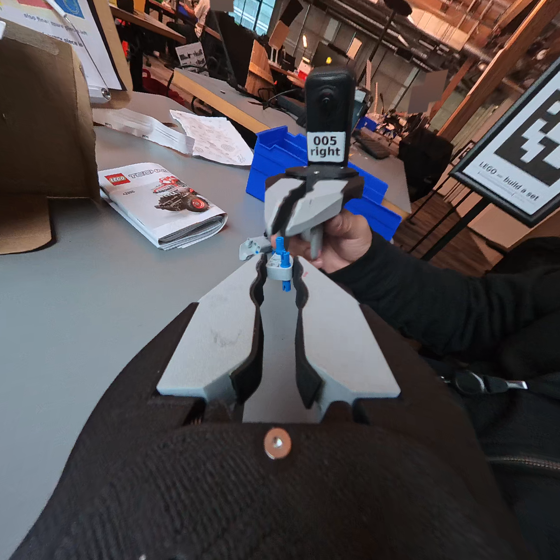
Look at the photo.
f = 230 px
Which of the surface at (x=282, y=331) or the surface at (x=206, y=245) is the shorter distance from the camera?

the surface at (x=282, y=331)

Given the surface at (x=385, y=126) and the surface at (x=340, y=8), return the one closer to the camera.

the surface at (x=385, y=126)

Report the depth value at the surface at (x=460, y=41).

~4.49 metres

I'd like to know how much farther the surface at (x=456, y=50) is than the surface at (x=141, y=246) from where the camera is.

~4.35 metres

